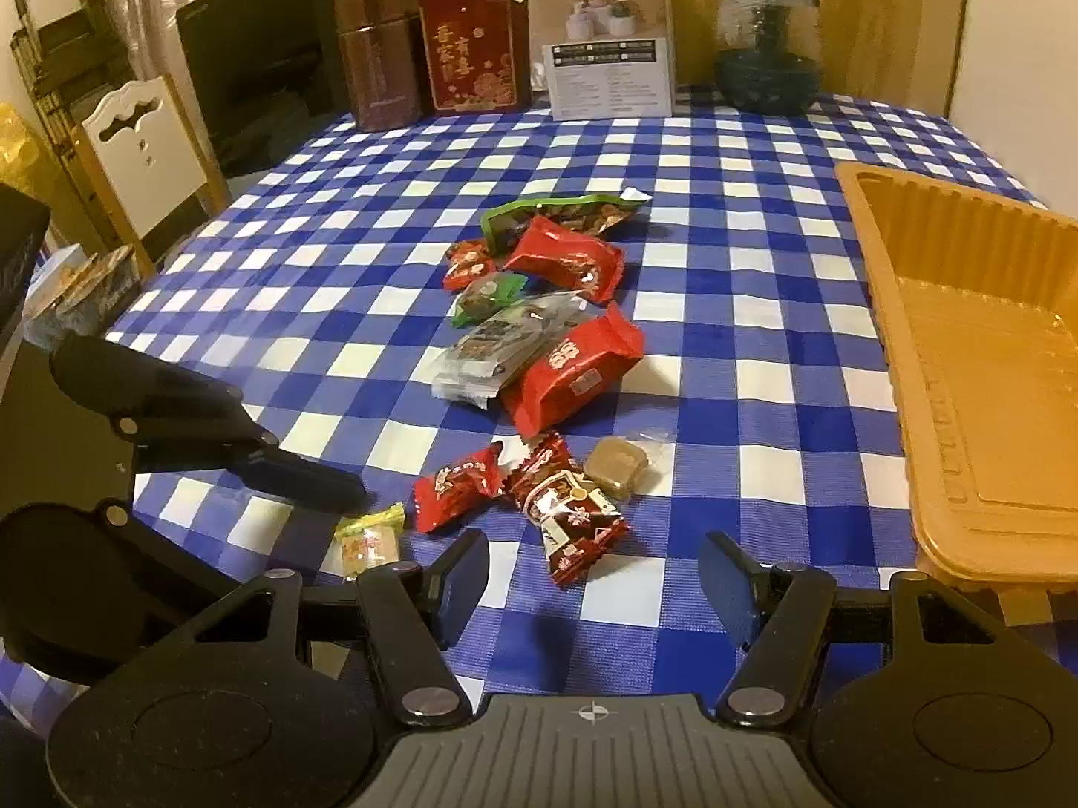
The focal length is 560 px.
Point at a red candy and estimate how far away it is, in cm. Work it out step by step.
Location: (575, 262)
Edge pixels: (520, 241), (620, 278)
Size in pixels = √((620 - 520)² + (278 - 241)²) = 107 px
Real size ≈ 6.1 cm
Depth = focal length · real size / size in pixels = 560 · 6.1 / 107 = 31.9 cm
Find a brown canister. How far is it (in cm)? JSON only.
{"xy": [377, 17], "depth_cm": 48.9}
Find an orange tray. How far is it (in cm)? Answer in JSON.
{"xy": [1041, 372], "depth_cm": 24.5}
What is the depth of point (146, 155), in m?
0.973
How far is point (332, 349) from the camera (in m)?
0.298
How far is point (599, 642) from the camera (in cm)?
17.5
